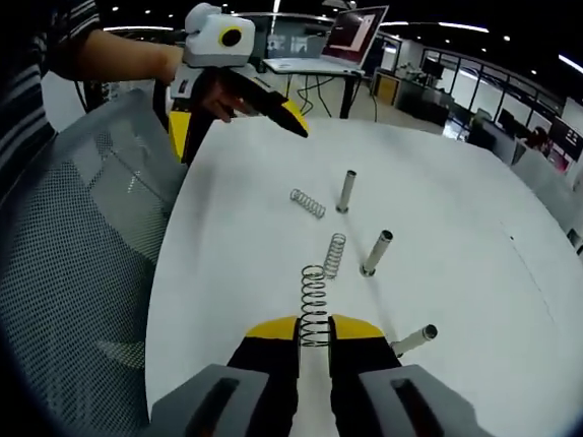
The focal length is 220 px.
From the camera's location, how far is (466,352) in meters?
0.131

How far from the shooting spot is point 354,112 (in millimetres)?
3088

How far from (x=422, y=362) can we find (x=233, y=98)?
364 millimetres

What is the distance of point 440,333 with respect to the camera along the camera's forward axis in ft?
0.500

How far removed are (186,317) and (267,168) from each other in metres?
0.256

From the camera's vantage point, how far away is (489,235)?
25.9cm

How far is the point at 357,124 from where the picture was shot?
55.7cm

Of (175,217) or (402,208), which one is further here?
(402,208)

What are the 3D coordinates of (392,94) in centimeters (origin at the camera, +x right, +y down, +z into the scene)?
(210.6, -270.7, 368.3)

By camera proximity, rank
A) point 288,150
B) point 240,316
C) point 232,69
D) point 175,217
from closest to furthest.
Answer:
point 240,316 → point 232,69 → point 175,217 → point 288,150

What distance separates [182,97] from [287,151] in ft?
0.814

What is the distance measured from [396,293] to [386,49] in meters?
6.026

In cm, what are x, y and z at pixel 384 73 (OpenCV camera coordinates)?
(196.8, -322.9, 362.5)

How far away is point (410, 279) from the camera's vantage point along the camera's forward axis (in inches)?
7.94

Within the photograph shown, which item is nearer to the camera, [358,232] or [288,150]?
[358,232]

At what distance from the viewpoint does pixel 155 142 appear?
27.8cm

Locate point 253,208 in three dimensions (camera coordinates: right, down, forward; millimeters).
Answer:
(-49, -12, 271)

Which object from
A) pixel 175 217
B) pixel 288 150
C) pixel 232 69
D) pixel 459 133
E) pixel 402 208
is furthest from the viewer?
pixel 459 133

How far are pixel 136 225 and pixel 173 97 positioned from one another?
15.6cm

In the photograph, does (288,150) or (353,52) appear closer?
(288,150)

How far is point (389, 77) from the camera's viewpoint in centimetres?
351.9

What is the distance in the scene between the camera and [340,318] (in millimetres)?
101

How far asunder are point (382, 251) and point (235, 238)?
15.5 cm
